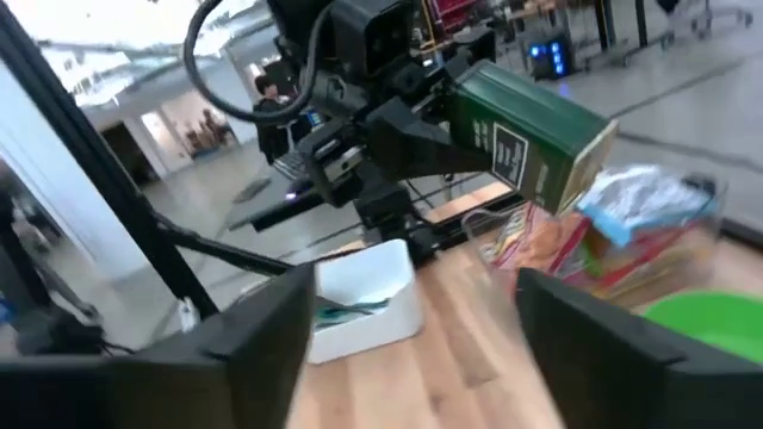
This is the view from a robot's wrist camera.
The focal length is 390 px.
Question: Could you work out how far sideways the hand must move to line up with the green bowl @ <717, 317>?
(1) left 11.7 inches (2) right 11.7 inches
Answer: 2

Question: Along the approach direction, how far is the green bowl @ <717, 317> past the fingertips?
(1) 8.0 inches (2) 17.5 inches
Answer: 1

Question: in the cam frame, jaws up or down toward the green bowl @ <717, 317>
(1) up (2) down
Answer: 2

